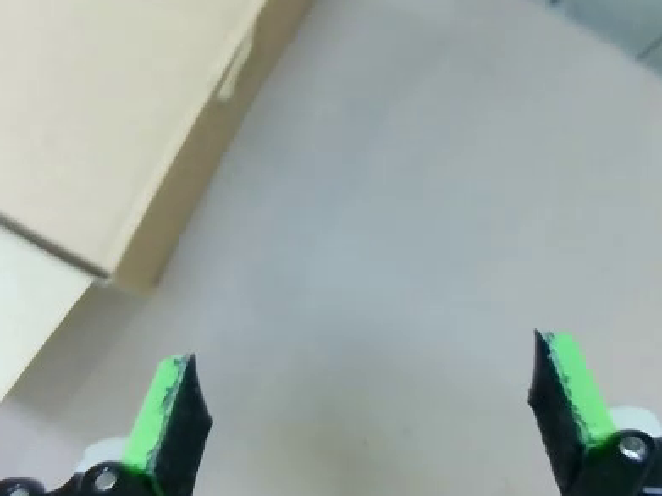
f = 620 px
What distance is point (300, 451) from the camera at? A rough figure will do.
0.33 m, roughly.
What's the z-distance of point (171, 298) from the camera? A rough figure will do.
It's 0.33 m away.
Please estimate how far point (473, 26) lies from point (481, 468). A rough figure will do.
Roughly 0.25 m in a straight line.
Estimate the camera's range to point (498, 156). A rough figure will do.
It's 0.33 m away.
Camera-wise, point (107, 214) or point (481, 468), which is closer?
Point (107, 214) sits closer.
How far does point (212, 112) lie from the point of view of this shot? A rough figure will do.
Close to 0.25 m.
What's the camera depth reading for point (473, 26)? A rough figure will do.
Estimated at 0.34 m.
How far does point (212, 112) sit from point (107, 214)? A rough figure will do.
0.06 m
